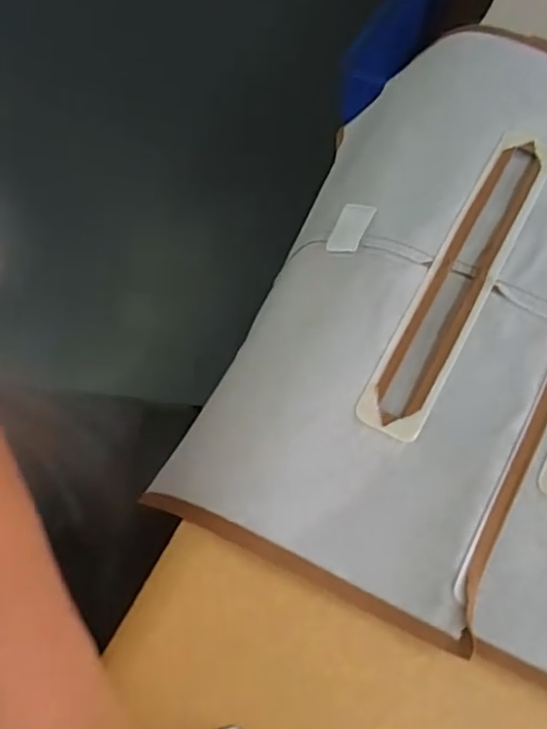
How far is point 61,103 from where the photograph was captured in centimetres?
186.1

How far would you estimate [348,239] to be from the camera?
338 mm

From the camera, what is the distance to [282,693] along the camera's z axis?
242 millimetres

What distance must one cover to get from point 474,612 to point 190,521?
0.131 m

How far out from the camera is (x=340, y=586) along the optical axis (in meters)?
0.258

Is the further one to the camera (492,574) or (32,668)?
(492,574)

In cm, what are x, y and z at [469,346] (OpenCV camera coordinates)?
(9.7, -0.8, 30.1)

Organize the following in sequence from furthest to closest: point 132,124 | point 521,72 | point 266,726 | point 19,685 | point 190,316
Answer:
point 132,124 > point 190,316 > point 521,72 > point 266,726 > point 19,685

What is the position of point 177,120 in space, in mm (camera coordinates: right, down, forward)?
(-294, -751, 2013)

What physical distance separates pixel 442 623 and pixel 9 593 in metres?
0.168

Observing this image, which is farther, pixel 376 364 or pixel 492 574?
pixel 376 364

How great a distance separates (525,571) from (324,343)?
0.465 feet

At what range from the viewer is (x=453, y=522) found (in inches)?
10.47

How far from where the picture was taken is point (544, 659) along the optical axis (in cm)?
23.9

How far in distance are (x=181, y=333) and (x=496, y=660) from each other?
107.8 cm

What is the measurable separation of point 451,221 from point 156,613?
246 mm

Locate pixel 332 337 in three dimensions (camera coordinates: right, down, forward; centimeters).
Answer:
(3.0, -1.3, 31.3)

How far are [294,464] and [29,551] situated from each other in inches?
4.85

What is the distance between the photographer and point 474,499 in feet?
0.884

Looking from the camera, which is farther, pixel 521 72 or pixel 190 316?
pixel 190 316

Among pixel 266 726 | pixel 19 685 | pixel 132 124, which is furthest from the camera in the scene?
pixel 132 124

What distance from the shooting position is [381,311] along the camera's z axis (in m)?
0.313

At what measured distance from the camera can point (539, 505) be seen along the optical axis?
267mm
